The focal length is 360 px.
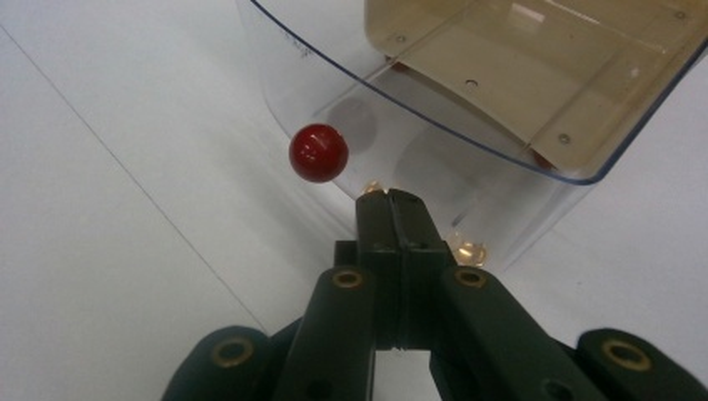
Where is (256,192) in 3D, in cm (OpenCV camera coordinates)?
(-4.4, -0.3, 16.4)

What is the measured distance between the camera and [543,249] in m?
0.147

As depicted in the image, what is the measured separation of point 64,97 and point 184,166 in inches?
3.61

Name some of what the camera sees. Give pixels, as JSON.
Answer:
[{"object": "clear drawer", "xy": [433, 126]}]

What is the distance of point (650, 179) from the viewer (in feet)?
0.537

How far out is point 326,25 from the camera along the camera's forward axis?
0.224 meters

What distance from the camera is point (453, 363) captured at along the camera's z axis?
0.218 feet

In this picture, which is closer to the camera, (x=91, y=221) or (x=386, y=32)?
(x=91, y=221)

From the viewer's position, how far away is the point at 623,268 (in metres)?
0.143

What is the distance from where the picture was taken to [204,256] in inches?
5.87

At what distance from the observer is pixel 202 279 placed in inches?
5.67

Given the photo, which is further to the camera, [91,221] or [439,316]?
[91,221]

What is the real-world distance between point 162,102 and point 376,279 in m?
0.172

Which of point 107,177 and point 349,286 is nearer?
point 349,286

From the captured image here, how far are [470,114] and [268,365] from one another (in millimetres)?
163

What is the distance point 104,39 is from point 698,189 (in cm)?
32.8

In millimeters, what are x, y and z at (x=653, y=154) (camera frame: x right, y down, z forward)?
(142, -22, 171)

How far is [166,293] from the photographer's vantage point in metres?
0.142
